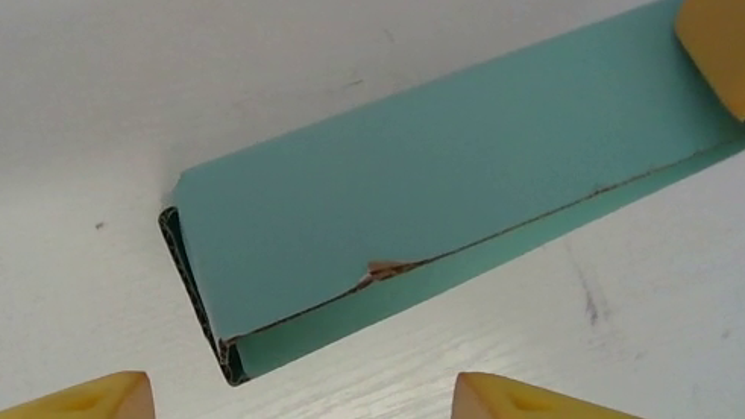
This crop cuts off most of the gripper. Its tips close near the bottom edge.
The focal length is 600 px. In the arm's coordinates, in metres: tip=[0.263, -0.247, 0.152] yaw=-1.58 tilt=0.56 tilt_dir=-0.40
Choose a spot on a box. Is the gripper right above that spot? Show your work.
Box: at (325, 228)
Where the gripper would land: (278, 354)
Error right in the picture ≈ 0.008 m
Error up in the picture ≈ 0.026 m
Picture right, in the arm's axes = (cos(yaw), sin(yaw)) = (cos(-1.58), sin(-1.58)) = (-0.009, -1.000)
Picture up, in the arm's axes = (-sin(yaw), cos(yaw)) = (1.000, -0.009)
Move = error right · picture right + error up · picture up = 0.008 · (-0.009, -1.000) + 0.026 · (1.000, -0.009) = (0.026, -0.008) m
New position = tip + move = (0.263, -0.247) + (0.026, -0.008) = (0.289, -0.255) m
Length of the move = √(0.026² + (-0.008)²) = 0.027 m
Lined up (within 0.02 m)? 0.027 ≥ 0.02, so no
